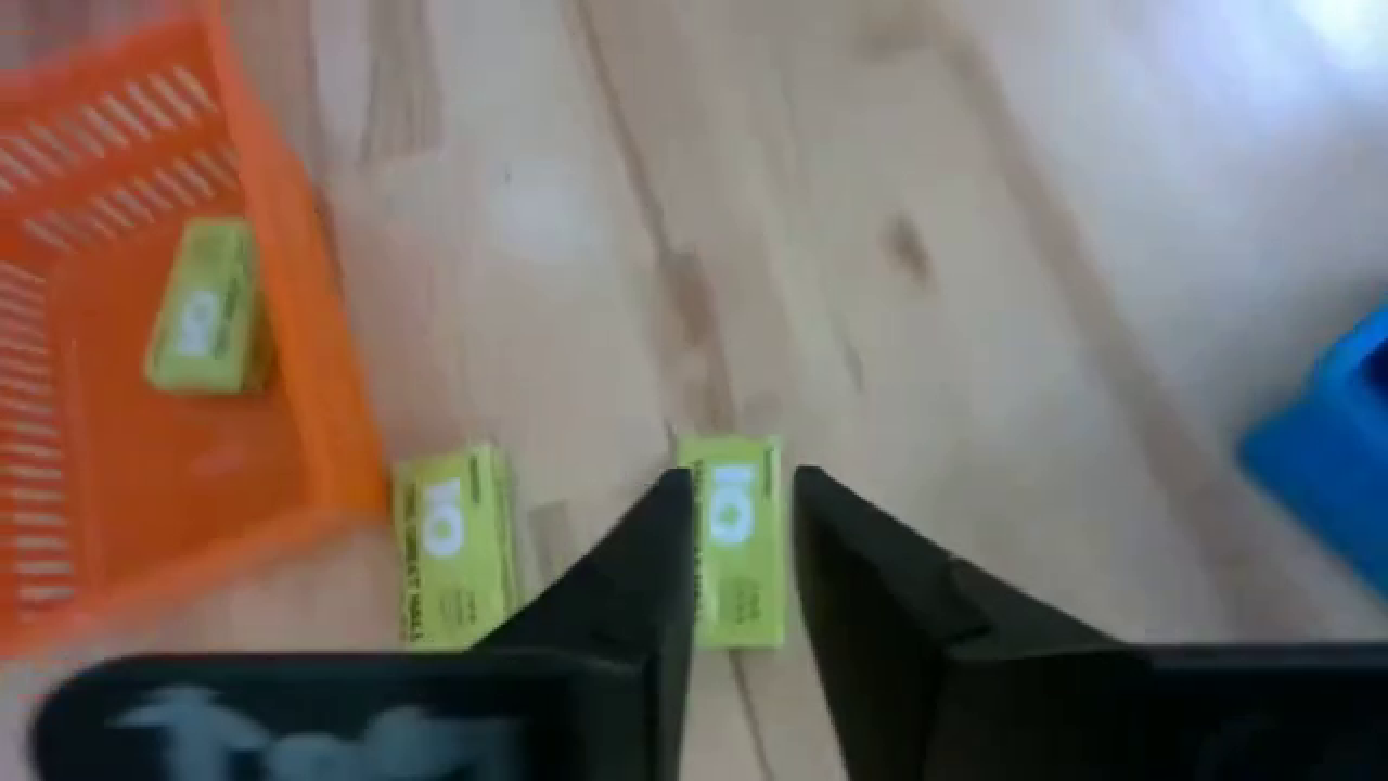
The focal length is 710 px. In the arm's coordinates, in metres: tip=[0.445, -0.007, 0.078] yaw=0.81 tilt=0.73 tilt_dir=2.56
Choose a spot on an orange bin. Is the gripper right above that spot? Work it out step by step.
Orange bin: pixel (165, 489)
Going straight down, the gripper lands at: (776, 563)
Gap right in the picture ≈ -0.181 m
Gap up in the picture ≈ 0.023 m
Picture right, in the arm's axes = (cos(yaw), sin(yaw)) = (cos(0.81), sin(0.81)) = (0.689, 0.724)
Picture up, in the arm's axes = (-sin(yaw), cos(yaw)) = (-0.724, 0.689)
Move = gap right × picture right + gap up × picture up = -0.181 × (0.689, 0.724) + 0.023 × (-0.724, 0.689) = (-0.141, -0.115) m
Target = tip + move = (0.445, -0.007) + (-0.141, -0.115) = (0.304, -0.122) m
Length of the move = √((-0.141)² + (-0.115)²) = 0.182 m
Lined up (within 0.02 m)? 0.182 ≥ 0.02, so no
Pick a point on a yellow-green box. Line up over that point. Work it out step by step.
Yellow-green box: pixel (209, 350)
Going straight down, the gripper lands at: (776, 563)
Gap right in the picture ≈ -0.162 m
Gap up in the picture ≈ 0.060 m
Picture right, in the arm's axes = (cos(yaw), sin(yaw)) = (cos(0.81), sin(0.81)) = (0.689, 0.724)
Picture up, in the arm's axes = (-sin(yaw), cos(yaw)) = (-0.724, 0.689)
Move = gap right × picture right + gap up × picture up = -0.162 × (0.689, 0.724) + 0.060 × (-0.724, 0.689) = (-0.155, -0.076) m
Target = tip + move = (0.445, -0.007) + (-0.155, -0.076) = (0.290, -0.083) m
Length of the move = √((-0.155)² + (-0.076)²) = 0.173 m
Lined up before moving (within 0.02 m)? 0.173 ≥ 0.02, so no
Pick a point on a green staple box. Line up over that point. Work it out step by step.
Green staple box: pixel (734, 465)
Going straight down, the gripper lands at: (776, 563)
Gap right in the picture ≈ -0.010 m
Gap up in the picture ≈ 0.025 m
Picture right, in the arm's axes = (cos(yaw), sin(yaw)) = (cos(0.81), sin(0.81)) = (0.689, 0.724)
Picture up, in the arm's axes = (-sin(yaw), cos(yaw)) = (-0.724, 0.689)
Move = gap right × picture right + gap up × picture up = -0.010 × (0.689, 0.724) + 0.025 × (-0.724, 0.689) = (-0.025, 0.010) m
Target = tip + move = (0.445, -0.007) + (-0.025, 0.010) = (0.420, 0.003) m
Length of the move = √((-0.025)² + 0.010²) = 0.027 m
Lined up before moving (within 0.02 m)? 0.027 ≥ 0.02, so no
